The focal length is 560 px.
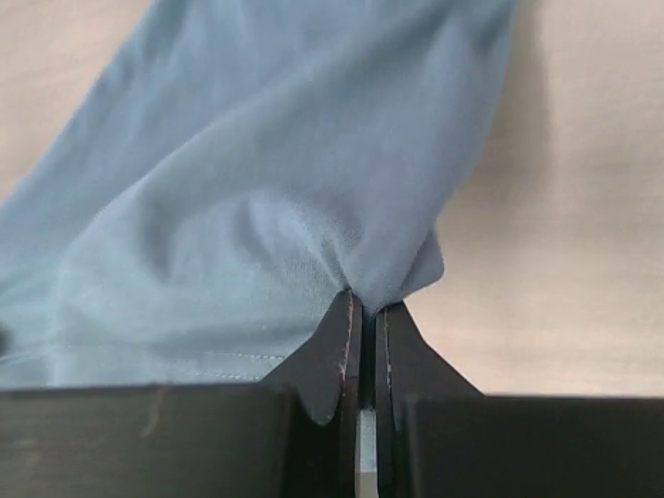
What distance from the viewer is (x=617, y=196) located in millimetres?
237

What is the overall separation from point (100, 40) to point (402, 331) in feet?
1.142

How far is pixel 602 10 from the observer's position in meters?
0.226

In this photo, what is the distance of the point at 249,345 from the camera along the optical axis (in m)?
0.174

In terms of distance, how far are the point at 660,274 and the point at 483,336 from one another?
89mm

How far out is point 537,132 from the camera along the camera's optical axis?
0.249m

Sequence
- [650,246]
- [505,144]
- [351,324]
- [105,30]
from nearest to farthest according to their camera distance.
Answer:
1. [351,324]
2. [650,246]
3. [505,144]
4. [105,30]

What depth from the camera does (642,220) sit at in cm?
23.3

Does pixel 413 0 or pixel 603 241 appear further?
pixel 603 241

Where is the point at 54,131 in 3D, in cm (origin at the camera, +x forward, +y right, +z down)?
(41.9, -20.0, -8.6)

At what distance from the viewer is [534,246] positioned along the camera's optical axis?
25.9 cm

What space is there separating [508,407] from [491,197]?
24.3 cm

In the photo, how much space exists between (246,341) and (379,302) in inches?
2.25

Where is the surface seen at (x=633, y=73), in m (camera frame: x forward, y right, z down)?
(0.225, 0.129, -0.075)

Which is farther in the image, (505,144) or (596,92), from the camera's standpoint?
(505,144)

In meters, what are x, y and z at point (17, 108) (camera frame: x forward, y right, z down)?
(0.434, -0.234, -0.105)

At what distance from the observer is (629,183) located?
0.765ft

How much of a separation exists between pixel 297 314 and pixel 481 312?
5.78 inches

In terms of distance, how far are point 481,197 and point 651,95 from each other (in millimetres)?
87

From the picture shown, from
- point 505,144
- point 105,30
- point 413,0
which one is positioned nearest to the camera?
point 413,0

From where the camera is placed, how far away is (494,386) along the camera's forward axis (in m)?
0.282

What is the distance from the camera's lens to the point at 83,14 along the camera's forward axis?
382 mm

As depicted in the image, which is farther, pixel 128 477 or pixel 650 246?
pixel 650 246
